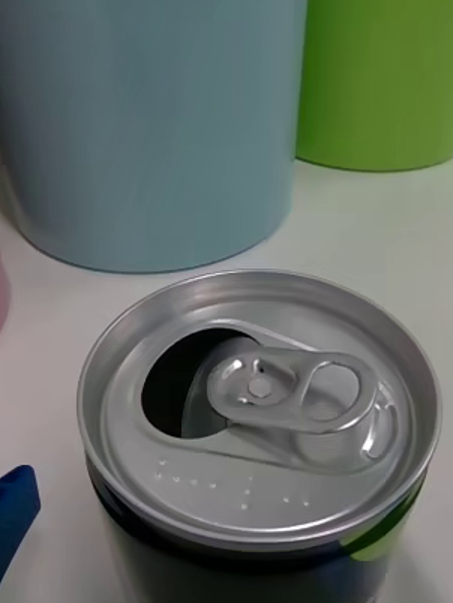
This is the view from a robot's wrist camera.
Input: If I'm looking through this camera, how far away is pixel <434, 165>? In centimeters, please. No need to be exact.
Output: 36 cm.
Input: What's the camera depth reading for the can near <261, 504>? In centimeters, please. No need to be exact.
Output: 7 cm.
Input: Camera-to-pixel <68, 213> range? In centimeters, please. No need to be exact.
Output: 26 cm.
Input: Is pixel <420, 566> farther from the camera than pixel <11, 215>?
Output: No.
Input: Estimate the true distance between pixel <311, 152> and the can near <261, 504>. In centimeters, please. No need to be exact.
Output: 31 cm.
Input: Where along the depth axis is pixel <240, 20>, counting from the camera? In centimeters, please. No need to be exact.
Output: 22 cm.
